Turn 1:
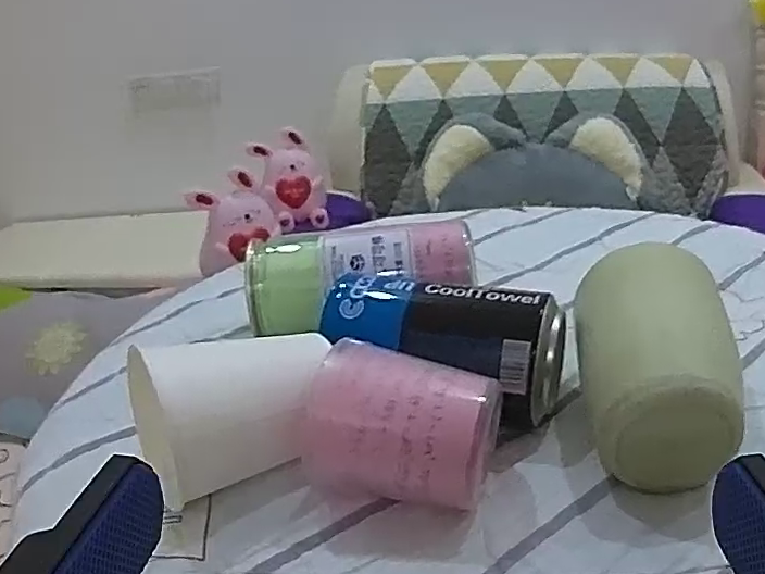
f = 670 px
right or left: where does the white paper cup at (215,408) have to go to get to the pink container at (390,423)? right
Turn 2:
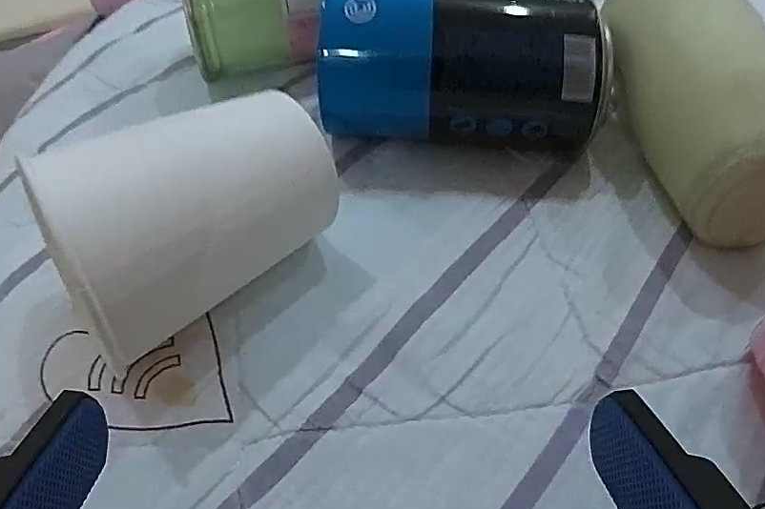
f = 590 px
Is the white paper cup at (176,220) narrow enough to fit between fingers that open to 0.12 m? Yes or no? Yes
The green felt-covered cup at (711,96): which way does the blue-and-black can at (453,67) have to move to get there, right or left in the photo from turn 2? right
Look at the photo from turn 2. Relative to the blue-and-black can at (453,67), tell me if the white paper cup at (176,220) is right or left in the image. left
